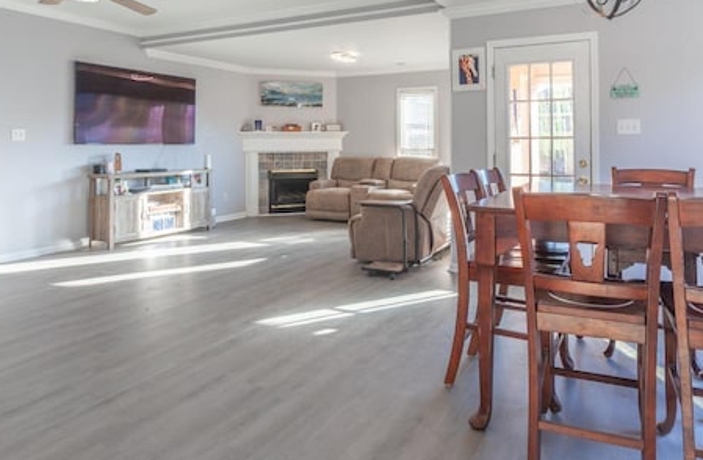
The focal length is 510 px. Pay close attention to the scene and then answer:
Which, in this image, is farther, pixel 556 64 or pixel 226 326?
pixel 556 64

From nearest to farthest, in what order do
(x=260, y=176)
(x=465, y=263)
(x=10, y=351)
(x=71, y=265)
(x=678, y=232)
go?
(x=678, y=232) < (x=465, y=263) < (x=10, y=351) < (x=71, y=265) < (x=260, y=176)

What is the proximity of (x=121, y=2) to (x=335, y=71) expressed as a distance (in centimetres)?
491

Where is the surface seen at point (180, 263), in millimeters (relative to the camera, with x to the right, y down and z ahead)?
(-1612, 308, 5142)

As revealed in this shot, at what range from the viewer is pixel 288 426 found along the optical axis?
2.10 meters

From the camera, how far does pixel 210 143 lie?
7765 mm

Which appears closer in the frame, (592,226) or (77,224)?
(592,226)

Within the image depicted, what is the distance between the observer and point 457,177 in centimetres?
256

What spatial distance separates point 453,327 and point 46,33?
523 centimetres

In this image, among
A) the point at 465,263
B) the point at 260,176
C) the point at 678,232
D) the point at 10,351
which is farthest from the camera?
the point at 260,176

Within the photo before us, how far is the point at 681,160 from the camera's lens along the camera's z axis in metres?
3.59

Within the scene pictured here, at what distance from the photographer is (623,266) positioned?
2696mm

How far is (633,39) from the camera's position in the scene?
3.65 m

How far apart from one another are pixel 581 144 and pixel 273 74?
5.86 m

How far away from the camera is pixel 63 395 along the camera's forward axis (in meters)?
2.46

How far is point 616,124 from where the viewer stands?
3.80m

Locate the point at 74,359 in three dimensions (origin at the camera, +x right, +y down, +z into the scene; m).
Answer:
(-1.41, 0.65, 2.86)

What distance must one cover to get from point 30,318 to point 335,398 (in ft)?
7.73

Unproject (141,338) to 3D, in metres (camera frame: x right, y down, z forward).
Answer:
(-1.18, 0.61, 3.12)

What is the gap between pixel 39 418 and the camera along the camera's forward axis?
226 cm

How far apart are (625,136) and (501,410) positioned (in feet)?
8.83

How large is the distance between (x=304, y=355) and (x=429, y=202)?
7.15 feet
